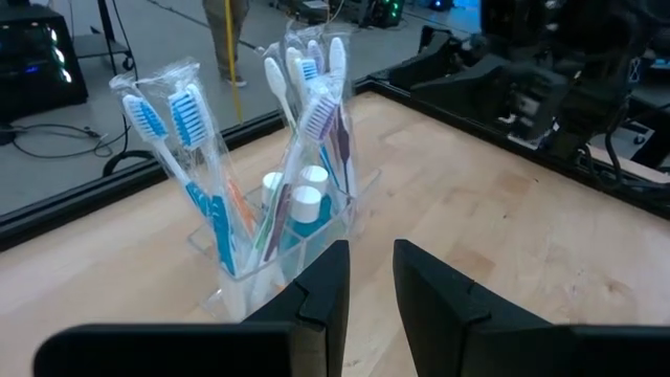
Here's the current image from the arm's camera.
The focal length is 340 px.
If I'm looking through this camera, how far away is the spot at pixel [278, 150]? 472 millimeters
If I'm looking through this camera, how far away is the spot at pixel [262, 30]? 3524 millimeters
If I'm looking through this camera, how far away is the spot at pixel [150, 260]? 304 millimeters
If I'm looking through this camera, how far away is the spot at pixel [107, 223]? 328 millimeters
